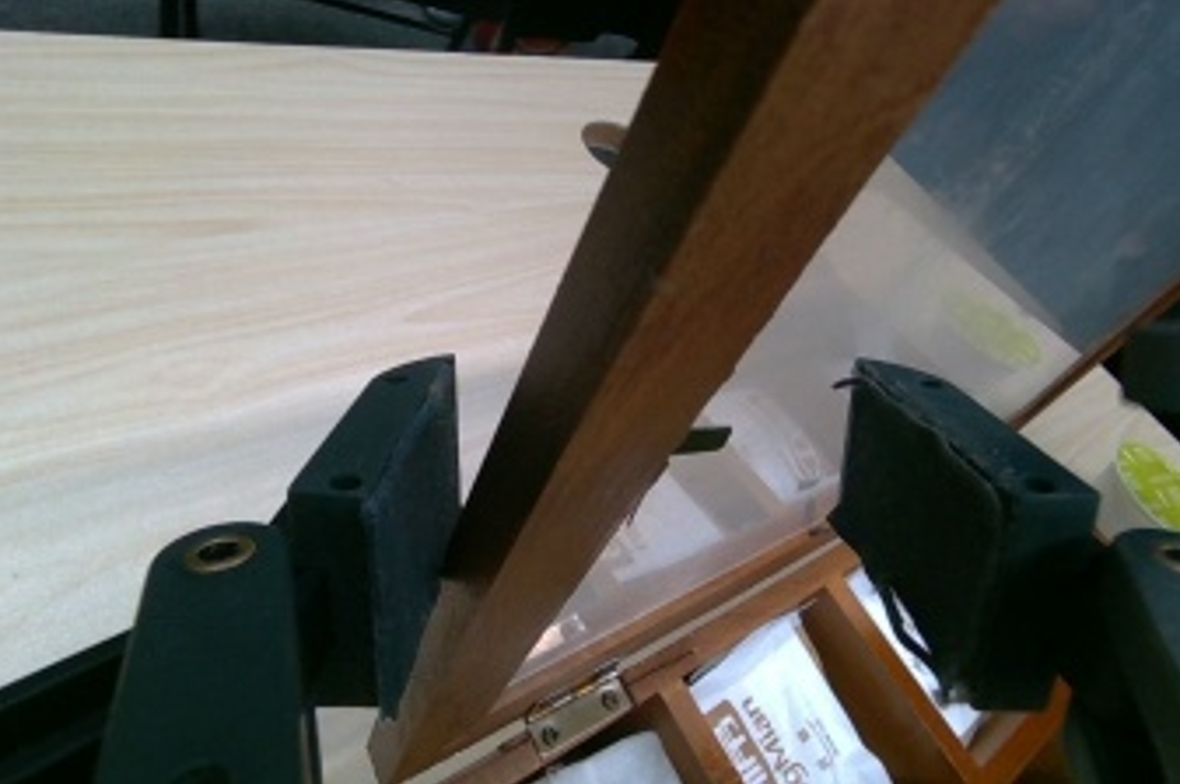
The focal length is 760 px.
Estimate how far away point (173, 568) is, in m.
0.064
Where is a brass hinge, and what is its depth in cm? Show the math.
Position in the image: (572, 715)
Opposite edges: (533, 738), (620, 686)
Span in the image = √((620 − 533)² + (738 − 686)²) = 101 px
True span ≈ 2.2 cm
Depth = focal length × true span / span in the image = 760 × 2.2 / 101 = 16.6 cm
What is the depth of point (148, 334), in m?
0.231
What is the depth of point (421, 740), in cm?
11.6
